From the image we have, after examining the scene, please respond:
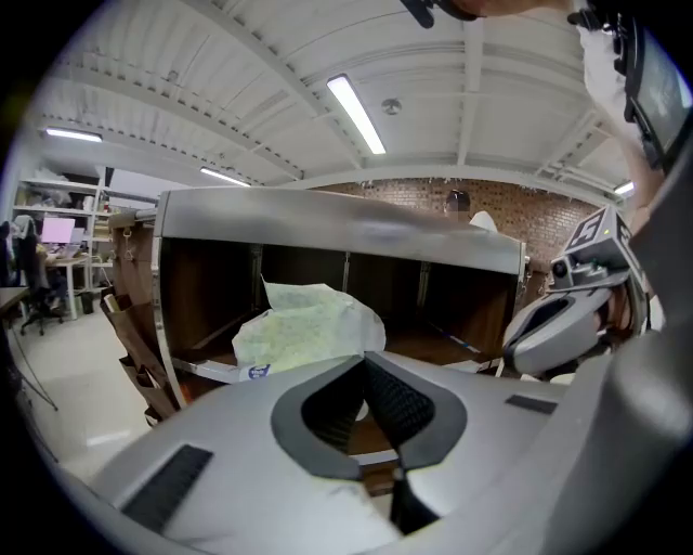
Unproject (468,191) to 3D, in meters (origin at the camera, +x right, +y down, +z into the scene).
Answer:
(1.615, -1.175, 1.853)

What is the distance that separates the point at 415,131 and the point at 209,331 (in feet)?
8.601

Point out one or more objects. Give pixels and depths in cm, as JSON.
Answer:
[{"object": "packet", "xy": [308, 322], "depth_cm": 11.2}]

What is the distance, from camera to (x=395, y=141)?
1870mm

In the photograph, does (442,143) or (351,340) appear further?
(442,143)

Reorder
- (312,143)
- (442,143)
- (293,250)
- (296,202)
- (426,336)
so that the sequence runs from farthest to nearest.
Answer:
(312,143) → (442,143) → (293,250) → (426,336) → (296,202)

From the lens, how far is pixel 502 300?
311mm

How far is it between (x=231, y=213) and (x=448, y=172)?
272.5 centimetres

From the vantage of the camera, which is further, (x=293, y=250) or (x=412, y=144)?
(x=412, y=144)

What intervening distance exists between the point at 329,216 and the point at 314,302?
5.00 inches

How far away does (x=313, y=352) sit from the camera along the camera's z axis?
0.105 metres

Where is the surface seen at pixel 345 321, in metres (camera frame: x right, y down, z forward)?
(-0.005, 0.032, 0.111)

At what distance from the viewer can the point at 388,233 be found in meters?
0.214

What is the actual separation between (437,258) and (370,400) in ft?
0.695

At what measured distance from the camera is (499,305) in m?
0.320

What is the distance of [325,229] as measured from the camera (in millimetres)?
202

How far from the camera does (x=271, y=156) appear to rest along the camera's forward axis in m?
2.249

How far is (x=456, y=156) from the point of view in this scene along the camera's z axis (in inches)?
73.12
